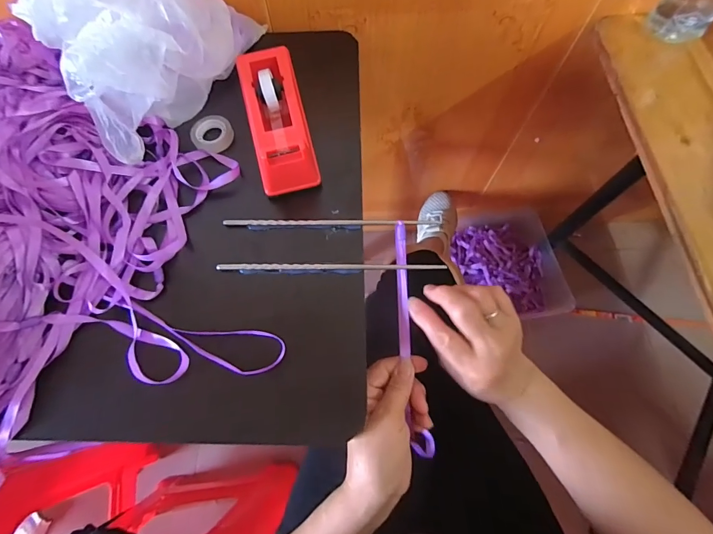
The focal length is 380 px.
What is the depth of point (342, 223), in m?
0.39
